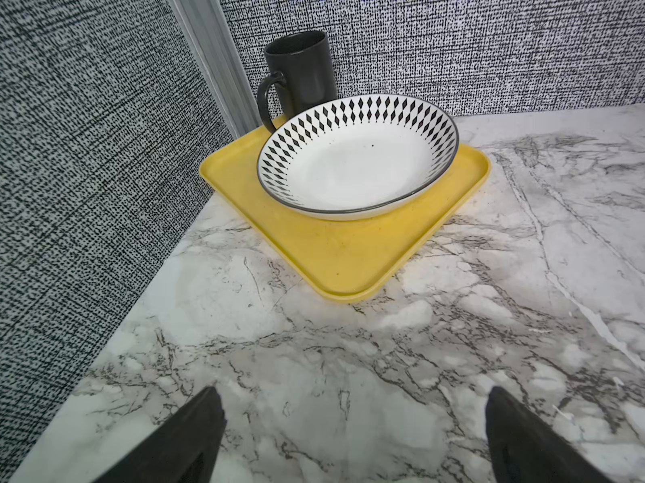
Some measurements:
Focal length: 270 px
Euclidean the yellow tray at (349, 259)–the spot at pixel (295, 420) (m) = 0.114
depth of the spot at pixel (295, 420) (m) = 0.163
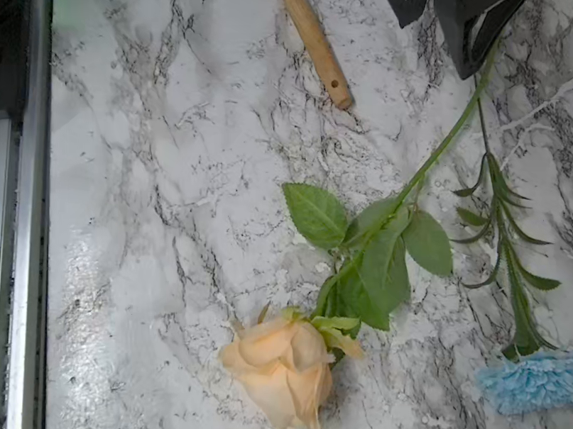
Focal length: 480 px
Euclidean the blue flower at (539, 381)–the spot at pixel (84, 269) (m) = 0.300
depth of the spot at pixel (446, 260) (m) = 0.340
